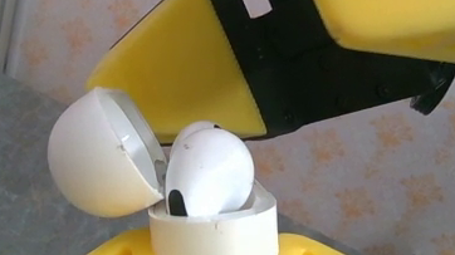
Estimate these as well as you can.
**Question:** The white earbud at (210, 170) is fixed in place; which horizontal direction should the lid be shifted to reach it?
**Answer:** right

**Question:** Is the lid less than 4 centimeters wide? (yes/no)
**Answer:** Yes

